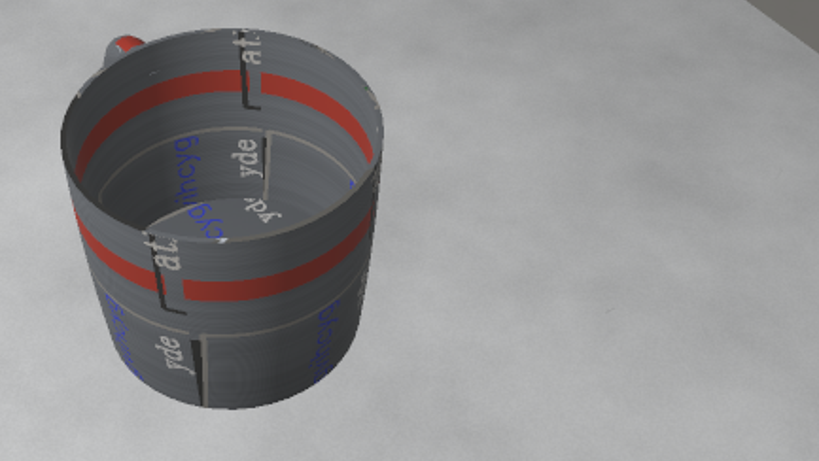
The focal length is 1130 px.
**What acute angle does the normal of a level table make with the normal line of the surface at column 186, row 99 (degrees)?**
Approx. 89°.

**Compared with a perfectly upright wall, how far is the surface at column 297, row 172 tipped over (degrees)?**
Approx. 3°.

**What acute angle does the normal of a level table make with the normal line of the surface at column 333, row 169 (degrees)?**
Approx. 87°.

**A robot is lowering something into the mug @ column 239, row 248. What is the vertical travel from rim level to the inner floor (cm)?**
Approx. 6.1 cm.

